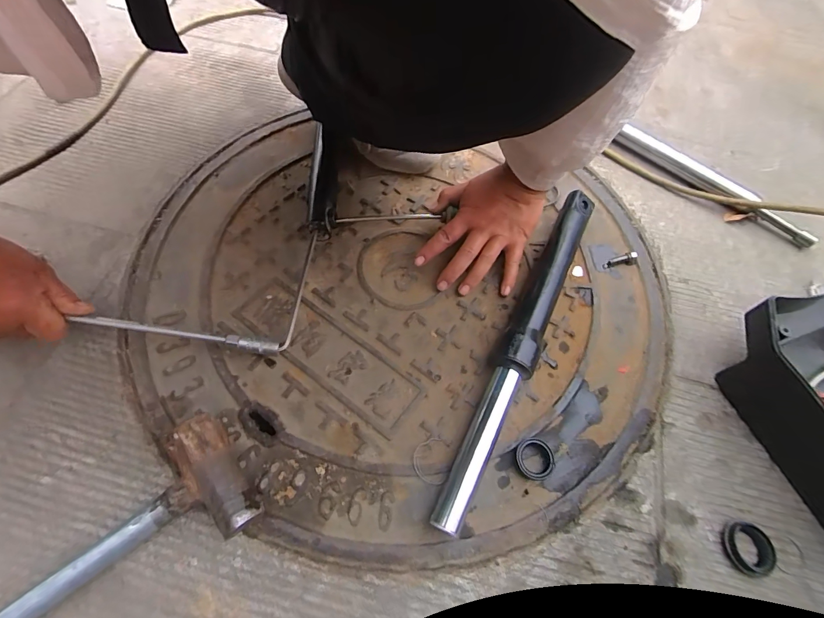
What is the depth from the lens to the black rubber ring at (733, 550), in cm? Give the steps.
Edges: (722, 549), (775, 549)
Actual span across the line of sight ~ 4.5 cm
Span in the image = 775 - 722 = 53 px
Focal length ~ 400 px
Depth = focal length * actual span / span in the image = 400 * 4.5 / 53 = 34.0 cm
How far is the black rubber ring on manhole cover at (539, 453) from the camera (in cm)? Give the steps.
Edges: (535, 438), (535, 481)
Actual span across the line of sight ~ 4.0 cm
Span in the image = 481 - 438 = 43 px
Depth = focal length * actual span / span in the image = 400 * 4.0 / 43 = 37.2 cm
